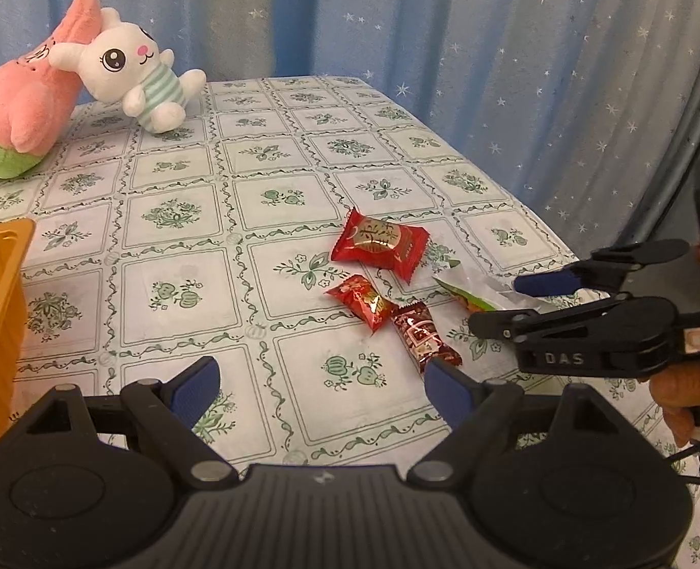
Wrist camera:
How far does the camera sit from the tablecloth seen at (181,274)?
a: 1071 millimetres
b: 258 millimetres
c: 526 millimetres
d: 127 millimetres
b

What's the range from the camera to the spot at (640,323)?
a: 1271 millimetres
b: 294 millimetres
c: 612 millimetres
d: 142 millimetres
d

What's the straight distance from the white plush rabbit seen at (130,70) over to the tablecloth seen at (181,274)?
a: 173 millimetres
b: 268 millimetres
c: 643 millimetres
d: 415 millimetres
b

